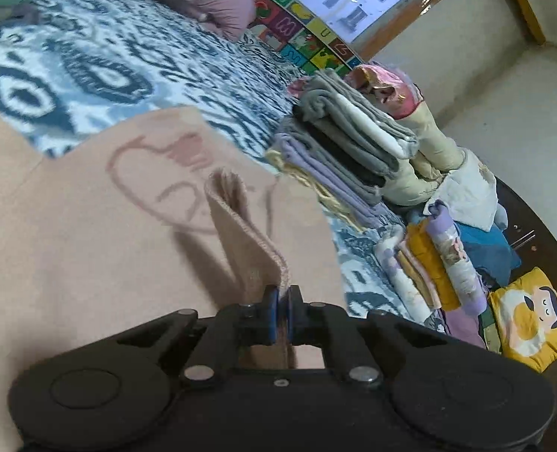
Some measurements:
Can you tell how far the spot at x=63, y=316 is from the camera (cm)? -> 12.0 centimetres
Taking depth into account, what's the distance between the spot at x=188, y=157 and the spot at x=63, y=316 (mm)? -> 223 millimetres
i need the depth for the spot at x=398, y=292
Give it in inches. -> 21.0 inches
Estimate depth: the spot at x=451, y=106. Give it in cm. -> 166.7 centimetres
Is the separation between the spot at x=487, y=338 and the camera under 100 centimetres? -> yes
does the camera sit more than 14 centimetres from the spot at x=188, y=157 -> yes
